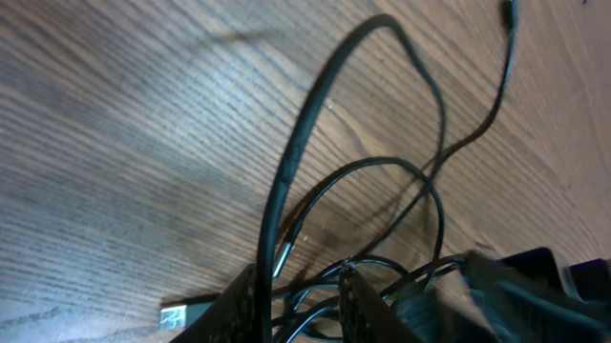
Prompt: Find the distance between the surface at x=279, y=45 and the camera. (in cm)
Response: I'd estimate 17.0 cm.

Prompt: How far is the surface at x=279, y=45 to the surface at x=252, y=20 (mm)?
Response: roughly 19 mm

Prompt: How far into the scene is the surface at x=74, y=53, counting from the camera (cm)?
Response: It's about 12.8 cm away.

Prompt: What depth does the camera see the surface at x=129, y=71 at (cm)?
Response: It's about 13.9 cm away.

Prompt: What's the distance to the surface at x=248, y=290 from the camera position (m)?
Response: Depth: 0.075 m.

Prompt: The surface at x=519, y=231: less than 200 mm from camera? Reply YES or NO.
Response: NO

